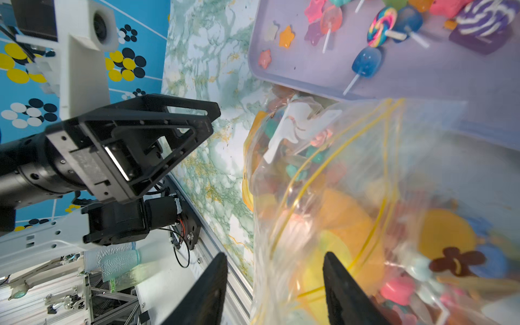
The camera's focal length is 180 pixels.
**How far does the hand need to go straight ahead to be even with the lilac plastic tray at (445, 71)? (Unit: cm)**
8.4 centimetres

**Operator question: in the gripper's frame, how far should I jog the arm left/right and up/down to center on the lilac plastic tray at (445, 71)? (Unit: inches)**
right 5.0 inches and up 3.2 inches

